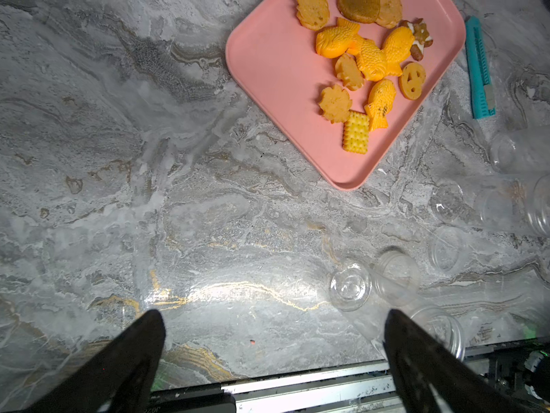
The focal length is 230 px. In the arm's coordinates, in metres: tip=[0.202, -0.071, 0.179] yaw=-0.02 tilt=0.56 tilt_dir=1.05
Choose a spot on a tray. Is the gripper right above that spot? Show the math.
Tray: pixel (272, 79)
Going straight down, the gripper lands at: (231, 246)
Offset right in the image ≈ 0.045 m
Offset up in the image ≈ 0.179 m
Image right, in the arm's axes = (cos(yaw), sin(yaw)) = (cos(-0.02), sin(-0.02)) = (1.000, -0.020)
Image up, in the arm's axes = (-sin(yaw), cos(yaw)) = (0.020, 1.000)
Move = offset right · image right + offset up · image up = 0.045 · (1.000, -0.020) + 0.179 · (0.020, 1.000) = (0.049, 0.178) m
Goal = tip + move = (0.202, -0.071) + (0.049, 0.178) = (0.251, 0.107) m
Distance to move = √(0.049² + 0.178²) = 0.185 m
Lined up (within 0.02 m)? 0.185 ≥ 0.02, so no
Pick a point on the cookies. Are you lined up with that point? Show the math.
Cookies: pixel (371, 57)
Going straight down, the gripper lands at: (231, 246)
Offset right in the image ≈ 0.166 m
Offset up in the image ≈ 0.211 m
Image right, in the arm's axes = (cos(yaw), sin(yaw)) = (cos(-0.02), sin(-0.02)) = (1.000, -0.020)
Image up, in the arm's axes = (-sin(yaw), cos(yaw)) = (0.020, 1.000)
Move = offset right · image right + offset up · image up = 0.166 · (1.000, -0.020) + 0.211 · (0.020, 1.000) = (0.170, 0.208) m
Goal = tip + move = (0.202, -0.071) + (0.170, 0.208) = (0.372, 0.137) m
Distance to move = √(0.170² + 0.208²) = 0.269 m
Lined up (within 0.02 m)? 0.269 ≥ 0.02, so no
